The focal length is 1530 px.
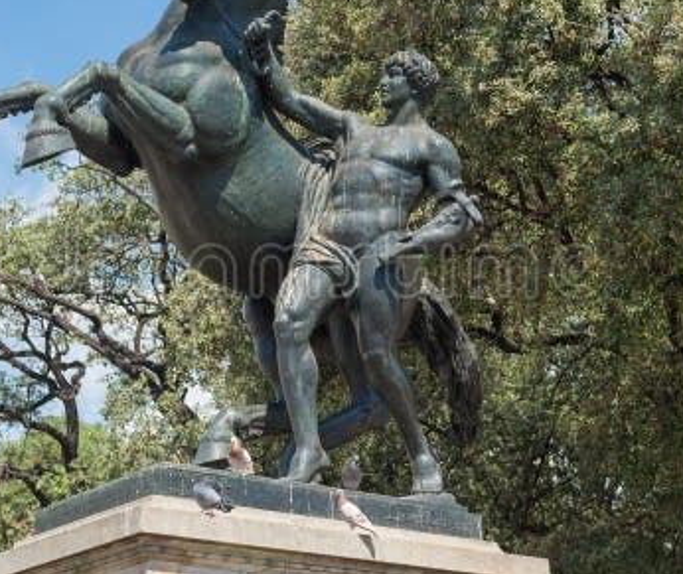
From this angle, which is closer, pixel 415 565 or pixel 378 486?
pixel 415 565

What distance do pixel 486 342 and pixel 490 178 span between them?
3.78 m

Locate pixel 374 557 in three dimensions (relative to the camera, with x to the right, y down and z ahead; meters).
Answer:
(0.16, 1.37, 7.82)

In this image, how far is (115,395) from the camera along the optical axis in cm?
2560

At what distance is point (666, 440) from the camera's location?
64.6ft

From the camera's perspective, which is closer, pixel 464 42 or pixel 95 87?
pixel 95 87

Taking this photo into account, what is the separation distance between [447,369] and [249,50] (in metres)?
2.35

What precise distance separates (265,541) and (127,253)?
2056cm

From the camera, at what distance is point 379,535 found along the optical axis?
7.95 m

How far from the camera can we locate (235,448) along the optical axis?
809cm

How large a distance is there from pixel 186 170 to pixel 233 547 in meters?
2.34

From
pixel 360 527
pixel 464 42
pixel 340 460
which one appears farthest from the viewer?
pixel 340 460

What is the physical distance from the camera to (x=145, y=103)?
325 inches

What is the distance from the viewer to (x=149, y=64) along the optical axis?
868 centimetres

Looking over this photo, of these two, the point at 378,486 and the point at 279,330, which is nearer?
the point at 279,330

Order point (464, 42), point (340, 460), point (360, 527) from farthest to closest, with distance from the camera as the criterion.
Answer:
point (340, 460), point (464, 42), point (360, 527)

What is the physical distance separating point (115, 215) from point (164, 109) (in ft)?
62.2

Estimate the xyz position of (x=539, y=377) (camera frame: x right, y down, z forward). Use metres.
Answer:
(2.99, 1.36, 23.18)

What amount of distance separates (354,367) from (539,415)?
15.9 meters

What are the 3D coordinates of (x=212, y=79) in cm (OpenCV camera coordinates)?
(-73, -116, 856)

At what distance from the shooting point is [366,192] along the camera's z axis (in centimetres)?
877

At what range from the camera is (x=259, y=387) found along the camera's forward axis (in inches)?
832

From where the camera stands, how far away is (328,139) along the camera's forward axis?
9.34 metres
